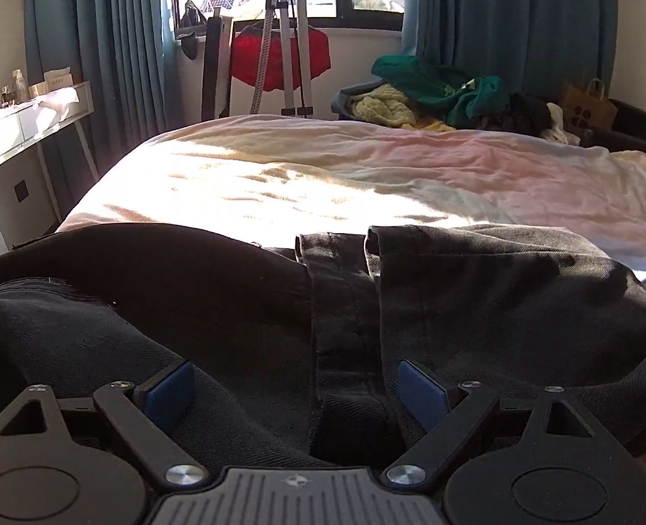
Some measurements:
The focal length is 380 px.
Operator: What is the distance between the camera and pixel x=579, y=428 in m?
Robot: 0.07 m
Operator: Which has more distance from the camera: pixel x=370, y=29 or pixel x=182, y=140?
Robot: pixel x=370, y=29
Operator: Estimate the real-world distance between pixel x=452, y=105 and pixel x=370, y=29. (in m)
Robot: 0.59 m
